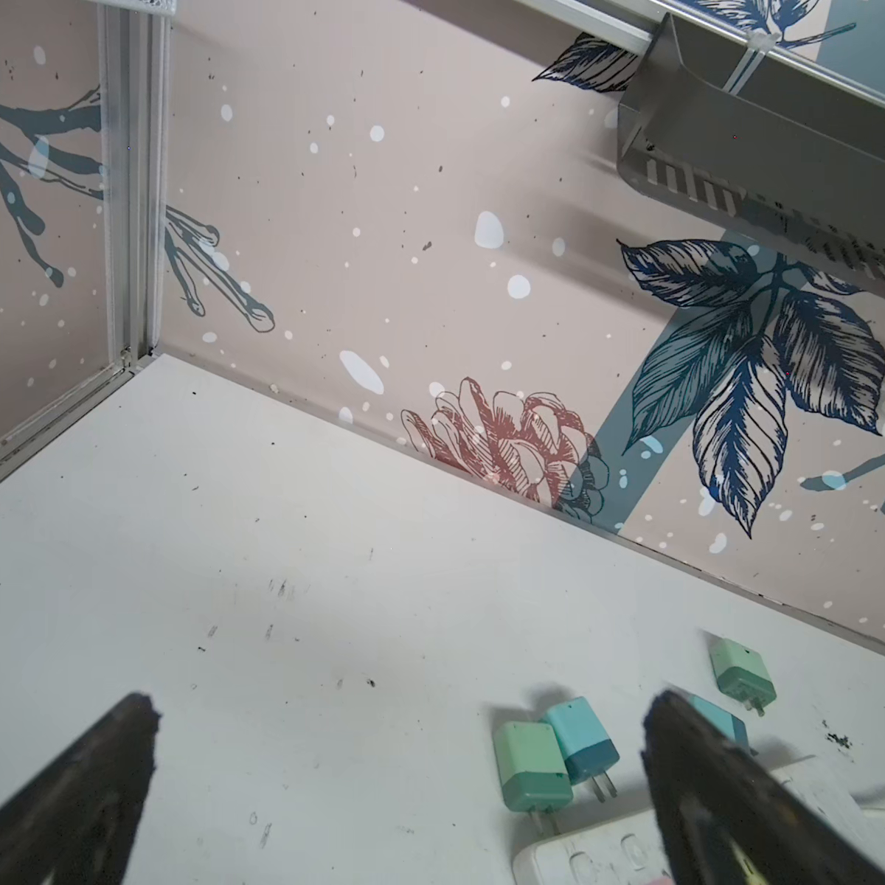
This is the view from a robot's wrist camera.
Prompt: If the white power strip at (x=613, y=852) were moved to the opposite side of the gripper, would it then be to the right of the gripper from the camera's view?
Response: No

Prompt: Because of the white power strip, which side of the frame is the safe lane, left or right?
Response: Left

